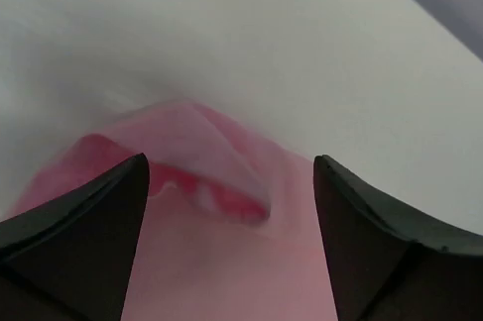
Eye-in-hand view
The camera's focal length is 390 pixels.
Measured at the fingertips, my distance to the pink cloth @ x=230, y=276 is 2.7 in.
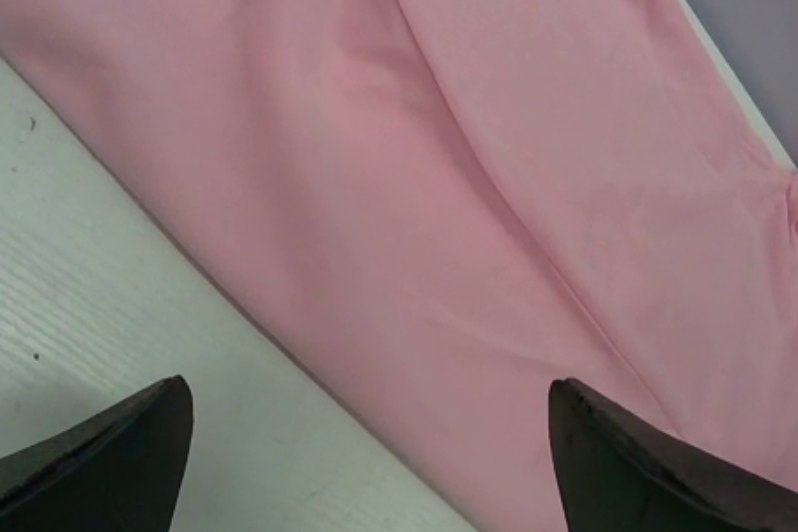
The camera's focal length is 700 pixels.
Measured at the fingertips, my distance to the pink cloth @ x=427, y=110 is 6.9 in.
